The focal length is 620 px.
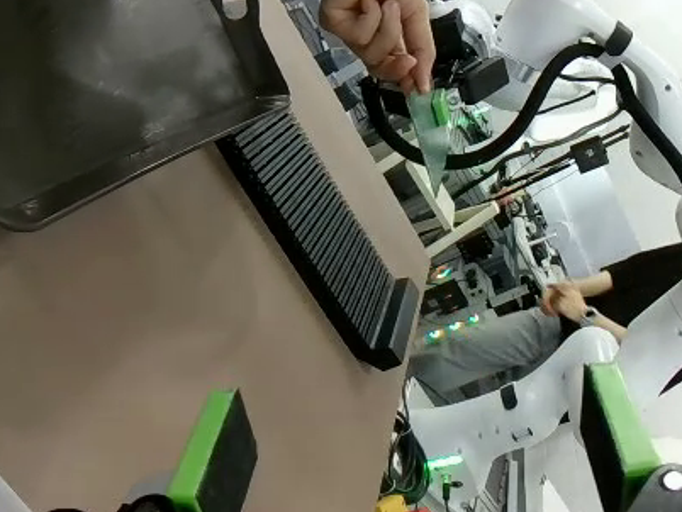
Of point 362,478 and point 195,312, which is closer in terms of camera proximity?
point 195,312

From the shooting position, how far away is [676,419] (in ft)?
10.211

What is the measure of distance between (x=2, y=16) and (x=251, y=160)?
1.098 ft

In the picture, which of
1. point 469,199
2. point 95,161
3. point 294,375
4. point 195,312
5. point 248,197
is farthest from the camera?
point 469,199

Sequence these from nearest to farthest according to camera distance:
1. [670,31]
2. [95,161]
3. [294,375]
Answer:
1. [95,161]
2. [294,375]
3. [670,31]

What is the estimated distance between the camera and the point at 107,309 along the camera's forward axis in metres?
0.438

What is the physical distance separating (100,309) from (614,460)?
0.400 metres

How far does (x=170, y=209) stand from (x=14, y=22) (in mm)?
222

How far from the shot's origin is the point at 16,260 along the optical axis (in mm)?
380

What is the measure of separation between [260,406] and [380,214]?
504 mm

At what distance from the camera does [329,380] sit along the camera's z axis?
0.671 meters

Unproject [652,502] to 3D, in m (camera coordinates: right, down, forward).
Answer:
(0.049, 0.041, 0.085)

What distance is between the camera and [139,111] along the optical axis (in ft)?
1.653

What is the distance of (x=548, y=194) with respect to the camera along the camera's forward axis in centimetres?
258.8

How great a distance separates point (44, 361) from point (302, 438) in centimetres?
28.7

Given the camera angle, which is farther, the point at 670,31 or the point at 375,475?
the point at 670,31

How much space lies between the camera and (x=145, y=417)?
0.428 metres

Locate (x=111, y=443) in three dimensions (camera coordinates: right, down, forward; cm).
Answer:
(-15.9, 12.9, 39.2)

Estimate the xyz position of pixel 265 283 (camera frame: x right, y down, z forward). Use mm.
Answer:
(-79, 30, 642)

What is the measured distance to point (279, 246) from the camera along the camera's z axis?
0.691 meters

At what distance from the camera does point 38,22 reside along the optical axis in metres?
0.413

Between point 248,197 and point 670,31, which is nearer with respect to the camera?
point 248,197

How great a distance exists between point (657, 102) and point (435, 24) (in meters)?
0.293
